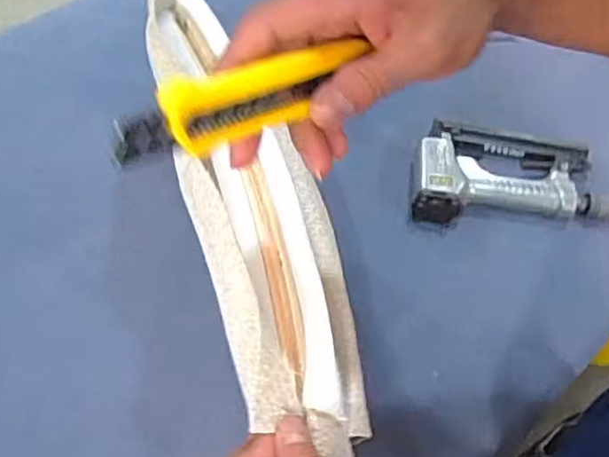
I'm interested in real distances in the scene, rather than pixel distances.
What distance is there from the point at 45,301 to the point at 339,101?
1.431ft

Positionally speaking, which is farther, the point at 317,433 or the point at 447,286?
the point at 447,286

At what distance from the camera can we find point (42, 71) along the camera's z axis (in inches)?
28.89

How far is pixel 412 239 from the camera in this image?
0.65 meters

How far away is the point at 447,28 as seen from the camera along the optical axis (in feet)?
0.91

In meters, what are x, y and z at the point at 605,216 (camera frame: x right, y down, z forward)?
(0.323, -0.012, 0.675)

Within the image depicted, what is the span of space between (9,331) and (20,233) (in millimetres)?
109

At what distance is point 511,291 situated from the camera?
25.20 inches

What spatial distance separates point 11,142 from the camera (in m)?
0.69

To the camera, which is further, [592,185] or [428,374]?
[592,185]

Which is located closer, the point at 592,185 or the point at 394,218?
the point at 394,218

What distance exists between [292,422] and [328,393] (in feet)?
0.10

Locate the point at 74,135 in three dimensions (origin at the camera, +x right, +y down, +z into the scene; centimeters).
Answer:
(-25.3, -10.2, 70.2)

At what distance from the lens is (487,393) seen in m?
0.58

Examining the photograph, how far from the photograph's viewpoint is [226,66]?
0.892 feet

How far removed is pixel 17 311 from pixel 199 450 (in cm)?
22.6

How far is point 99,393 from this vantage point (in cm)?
55.4

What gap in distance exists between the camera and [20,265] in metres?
0.64

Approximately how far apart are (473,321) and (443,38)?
39.2 cm

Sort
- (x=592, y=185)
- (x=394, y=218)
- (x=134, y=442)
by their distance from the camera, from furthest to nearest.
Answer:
(x=592, y=185), (x=394, y=218), (x=134, y=442)

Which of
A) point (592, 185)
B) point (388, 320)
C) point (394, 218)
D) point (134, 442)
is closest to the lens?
point (134, 442)

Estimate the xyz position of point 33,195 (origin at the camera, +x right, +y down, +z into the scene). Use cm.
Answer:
(-28.4, -3.5, 67.3)
